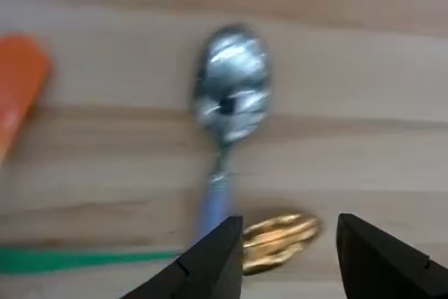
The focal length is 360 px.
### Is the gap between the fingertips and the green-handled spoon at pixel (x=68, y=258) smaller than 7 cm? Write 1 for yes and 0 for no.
0

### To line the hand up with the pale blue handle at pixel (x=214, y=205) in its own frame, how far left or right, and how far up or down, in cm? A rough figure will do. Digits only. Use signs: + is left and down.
[+4, +4]

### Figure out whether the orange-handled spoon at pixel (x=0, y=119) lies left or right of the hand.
left

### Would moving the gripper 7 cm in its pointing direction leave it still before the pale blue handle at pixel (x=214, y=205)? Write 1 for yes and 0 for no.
1

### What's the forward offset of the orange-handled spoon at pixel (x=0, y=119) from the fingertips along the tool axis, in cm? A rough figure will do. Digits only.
6

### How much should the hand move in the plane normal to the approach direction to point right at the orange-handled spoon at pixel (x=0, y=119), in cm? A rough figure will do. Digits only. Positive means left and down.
[+12, -2]

